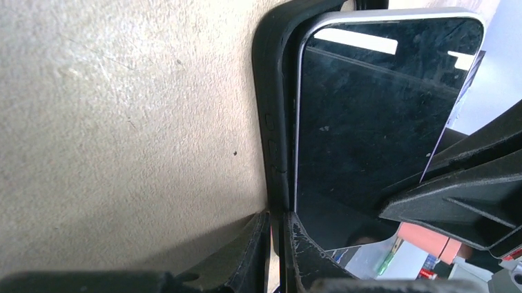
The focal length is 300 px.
Prompt: Relative to my fingertips, how far to the side is the phone at 385,60?
1) left: 4.2 cm
2) right: 4.2 cm
Response: 2) right: 4.2 cm

Prompt: Report the distance the phone at 385,60 lies ahead of the fingertips along the gripper's heading. (in cm)
Response: 2.2 cm

